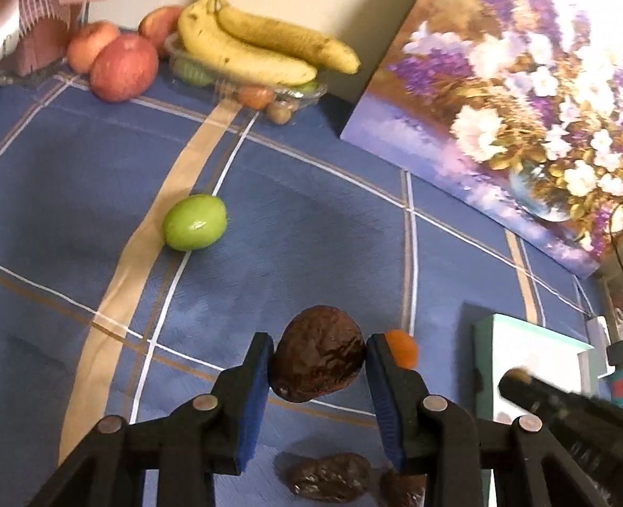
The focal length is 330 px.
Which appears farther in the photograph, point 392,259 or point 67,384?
point 392,259

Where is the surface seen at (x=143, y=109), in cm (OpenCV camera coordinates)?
(-17.6, -15.2, 28.3)

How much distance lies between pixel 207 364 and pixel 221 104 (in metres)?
0.277

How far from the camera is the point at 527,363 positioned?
0.314 meters

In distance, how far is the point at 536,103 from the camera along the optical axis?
301 millimetres

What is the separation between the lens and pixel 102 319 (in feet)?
0.599

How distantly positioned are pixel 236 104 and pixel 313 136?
3.83 inches

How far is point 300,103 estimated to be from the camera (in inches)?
13.10

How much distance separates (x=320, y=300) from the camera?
25.7 cm

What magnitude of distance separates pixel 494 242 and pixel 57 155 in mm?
529

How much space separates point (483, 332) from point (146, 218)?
0.329 meters

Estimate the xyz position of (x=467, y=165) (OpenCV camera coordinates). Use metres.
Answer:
(0.205, -0.116, 0.380)

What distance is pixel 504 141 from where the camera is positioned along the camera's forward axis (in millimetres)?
347

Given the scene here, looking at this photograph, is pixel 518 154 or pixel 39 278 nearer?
pixel 39 278

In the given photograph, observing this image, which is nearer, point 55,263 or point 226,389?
point 226,389

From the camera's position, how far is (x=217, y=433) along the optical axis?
6.7 centimetres

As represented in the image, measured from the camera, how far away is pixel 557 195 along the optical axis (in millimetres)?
386

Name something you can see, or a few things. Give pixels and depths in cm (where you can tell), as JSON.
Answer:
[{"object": "clear plastic punnet", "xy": [247, 87]}, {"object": "wrinkled brown fruit", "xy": [318, 360], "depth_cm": 10.0}]
